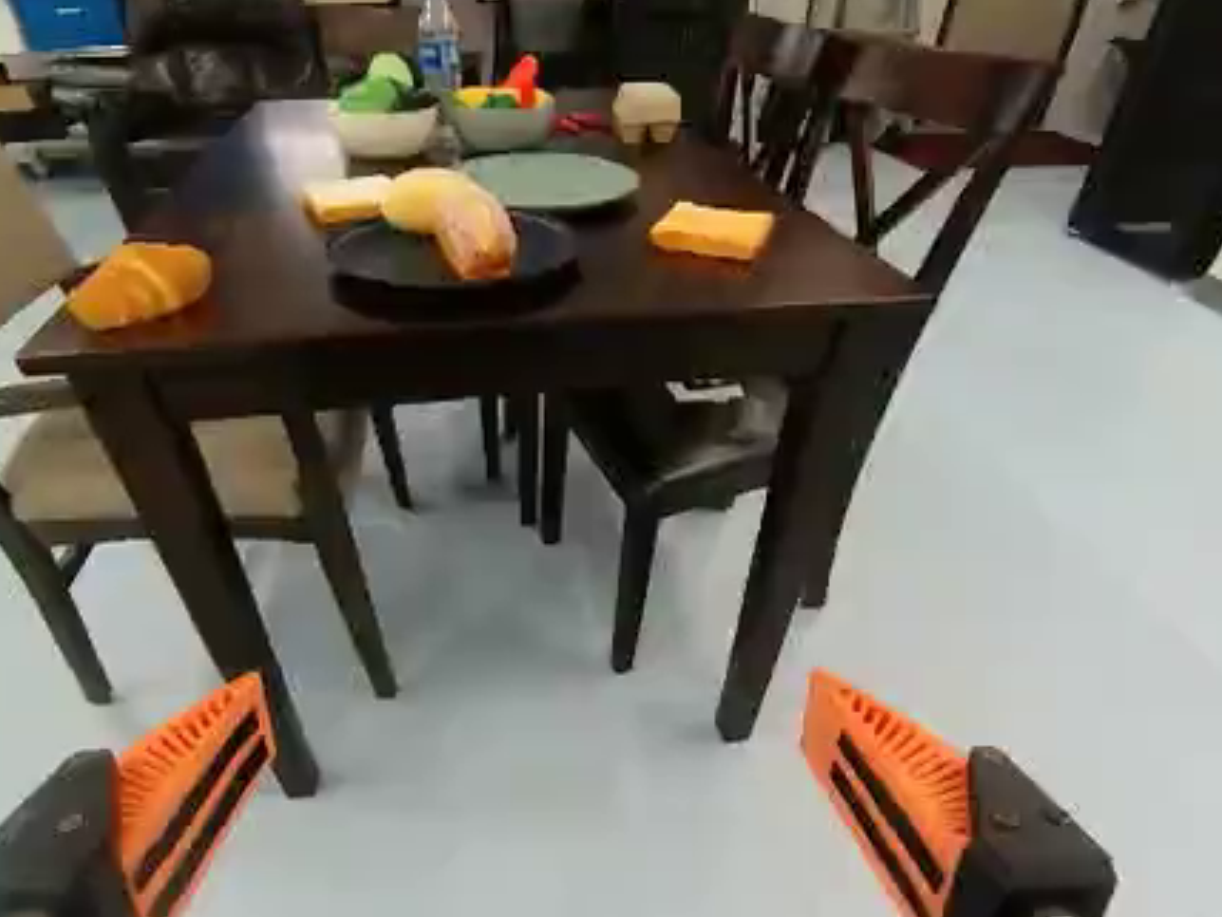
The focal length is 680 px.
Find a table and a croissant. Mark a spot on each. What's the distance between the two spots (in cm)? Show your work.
Table: pixel (311, 365), depth ≈ 58.8 cm
Croissant: pixel (143, 286), depth ≈ 57.0 cm
Difference in the image plane ≈ 15.0 cm
Depth difference = 58.8 - 57.0 = 1.8 cm
Distance = √(difference in the image plane² + depth difference²) = √(15.0² + 1.8²) = 15.1 cm
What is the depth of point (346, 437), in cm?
94.8
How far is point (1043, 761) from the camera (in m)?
1.104
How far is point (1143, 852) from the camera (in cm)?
99.7
